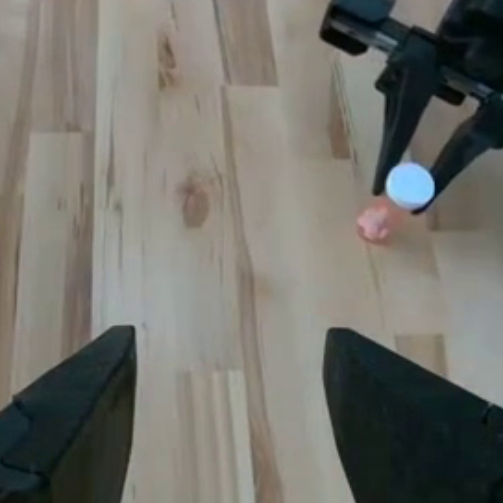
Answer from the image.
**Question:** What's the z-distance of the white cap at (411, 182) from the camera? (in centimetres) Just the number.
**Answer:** 33.8

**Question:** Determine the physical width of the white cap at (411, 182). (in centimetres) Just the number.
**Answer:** 2.7

